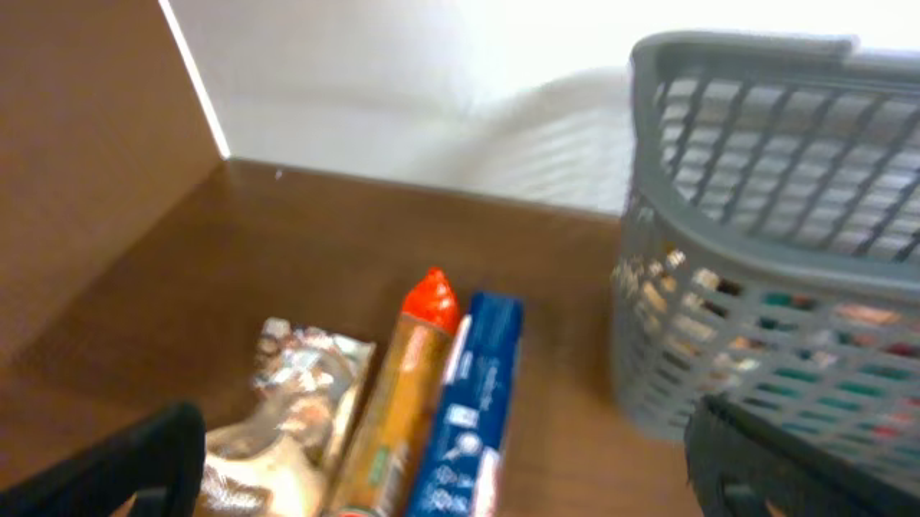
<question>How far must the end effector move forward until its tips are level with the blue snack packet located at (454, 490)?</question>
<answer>15.7 cm in the pointing direction.</answer>
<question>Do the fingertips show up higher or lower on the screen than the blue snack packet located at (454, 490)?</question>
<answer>In the picture, the fingertips appear higher than the blue snack packet located at (454, 490).</answer>
